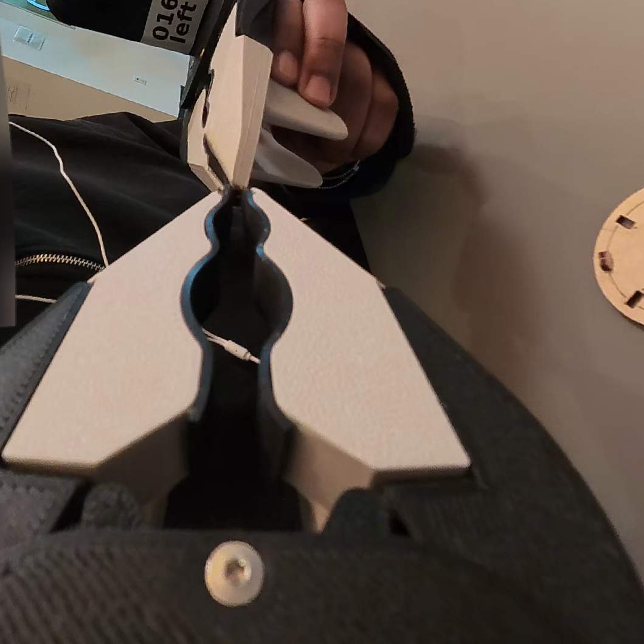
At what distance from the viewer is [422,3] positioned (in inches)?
12.41

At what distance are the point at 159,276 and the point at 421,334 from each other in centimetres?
5.0

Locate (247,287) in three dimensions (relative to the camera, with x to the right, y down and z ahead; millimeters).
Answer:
(-50, -25, 315)

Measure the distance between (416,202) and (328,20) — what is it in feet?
0.414

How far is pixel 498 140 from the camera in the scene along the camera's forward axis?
25.2cm

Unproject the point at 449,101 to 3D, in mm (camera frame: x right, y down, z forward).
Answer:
(73, -131, 283)

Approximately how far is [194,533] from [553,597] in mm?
38

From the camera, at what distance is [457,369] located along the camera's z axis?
85mm

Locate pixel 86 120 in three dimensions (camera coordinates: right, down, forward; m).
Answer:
(-0.196, -0.170, 0.360)

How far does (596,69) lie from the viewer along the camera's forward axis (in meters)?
0.214

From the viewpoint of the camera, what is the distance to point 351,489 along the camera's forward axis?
0.231 ft

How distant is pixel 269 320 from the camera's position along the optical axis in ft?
0.344

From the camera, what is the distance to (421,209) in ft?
0.956

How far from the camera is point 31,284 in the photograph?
236 millimetres

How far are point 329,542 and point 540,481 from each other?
3.0cm

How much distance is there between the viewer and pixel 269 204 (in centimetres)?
11.8
